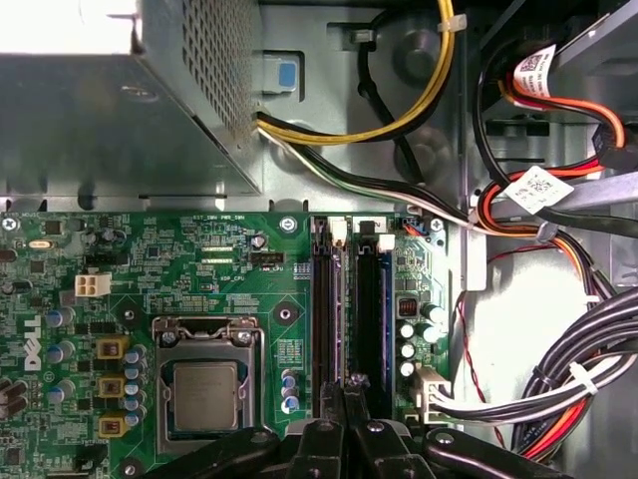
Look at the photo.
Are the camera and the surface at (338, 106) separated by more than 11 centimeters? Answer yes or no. yes
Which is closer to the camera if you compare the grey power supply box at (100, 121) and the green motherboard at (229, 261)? the grey power supply box
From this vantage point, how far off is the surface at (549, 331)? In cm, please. ~21.4 centimeters
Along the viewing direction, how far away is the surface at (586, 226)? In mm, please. ~133 millimeters
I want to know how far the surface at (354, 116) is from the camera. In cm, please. ~20.5 centimeters
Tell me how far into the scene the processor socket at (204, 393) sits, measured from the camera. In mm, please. ~186 millimeters
